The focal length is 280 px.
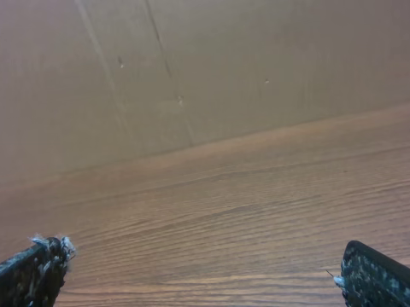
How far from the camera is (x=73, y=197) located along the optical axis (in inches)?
23.74

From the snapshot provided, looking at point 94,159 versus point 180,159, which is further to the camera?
point 94,159

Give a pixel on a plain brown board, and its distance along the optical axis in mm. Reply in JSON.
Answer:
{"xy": [279, 60], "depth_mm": 551}

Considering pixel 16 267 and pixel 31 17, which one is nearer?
pixel 16 267

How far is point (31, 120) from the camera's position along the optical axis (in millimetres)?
694

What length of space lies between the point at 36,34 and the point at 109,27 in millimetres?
169

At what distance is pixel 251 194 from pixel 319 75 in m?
0.301

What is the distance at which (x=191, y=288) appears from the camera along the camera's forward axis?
0.307 m

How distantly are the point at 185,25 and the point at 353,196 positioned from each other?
43.0 centimetres

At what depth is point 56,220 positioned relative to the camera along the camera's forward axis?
1.746 feet

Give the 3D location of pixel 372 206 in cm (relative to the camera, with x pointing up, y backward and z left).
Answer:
(-6.5, -33.3, -20.5)

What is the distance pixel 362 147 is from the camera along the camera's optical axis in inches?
17.83

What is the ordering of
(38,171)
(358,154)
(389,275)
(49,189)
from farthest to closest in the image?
1. (38,171)
2. (49,189)
3. (358,154)
4. (389,275)

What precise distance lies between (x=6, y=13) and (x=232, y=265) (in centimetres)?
67.0

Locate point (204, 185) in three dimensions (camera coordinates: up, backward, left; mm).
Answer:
(-56, -490, 0)

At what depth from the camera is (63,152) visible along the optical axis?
0.724 meters

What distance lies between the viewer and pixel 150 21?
21.69 inches

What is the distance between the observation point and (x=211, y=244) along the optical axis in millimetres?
357
